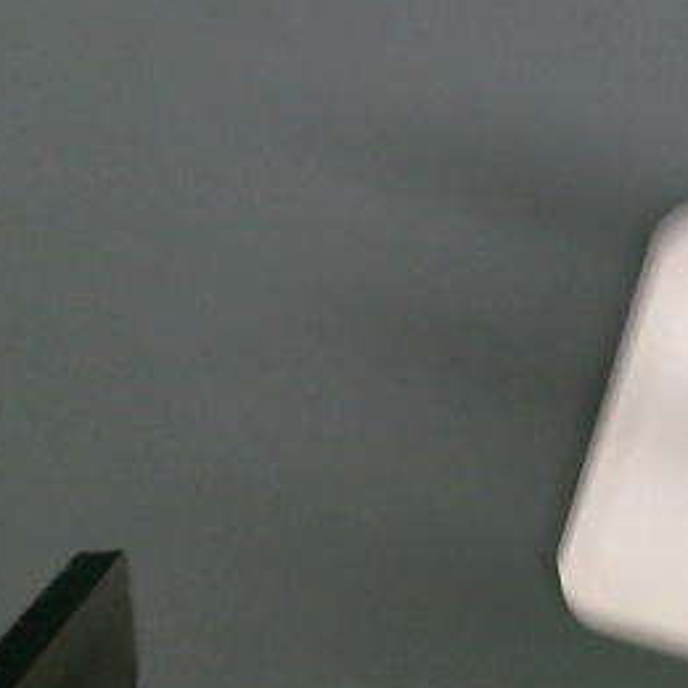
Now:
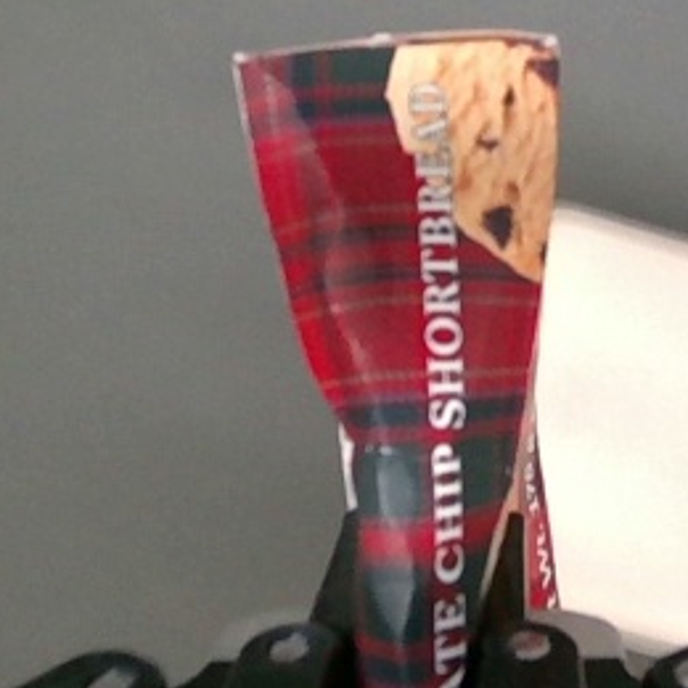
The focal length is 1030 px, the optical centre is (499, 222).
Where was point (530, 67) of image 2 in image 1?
moved
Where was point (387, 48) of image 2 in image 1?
moved
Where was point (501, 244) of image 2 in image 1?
moved
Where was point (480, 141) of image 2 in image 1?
moved
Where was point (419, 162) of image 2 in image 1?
moved
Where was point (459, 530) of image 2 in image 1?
moved
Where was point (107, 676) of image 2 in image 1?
on the gripper
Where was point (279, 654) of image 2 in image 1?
on the gripper
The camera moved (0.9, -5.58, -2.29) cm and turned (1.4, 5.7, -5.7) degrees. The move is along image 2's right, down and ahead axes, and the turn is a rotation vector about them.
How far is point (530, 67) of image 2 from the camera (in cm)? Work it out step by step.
Same point in image 1: it moved, so can't triangulate
Depth ≈ 11.4 cm
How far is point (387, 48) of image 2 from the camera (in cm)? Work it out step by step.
Same point in image 1: it moved, so can't triangulate
Depth ≈ 11.1 cm
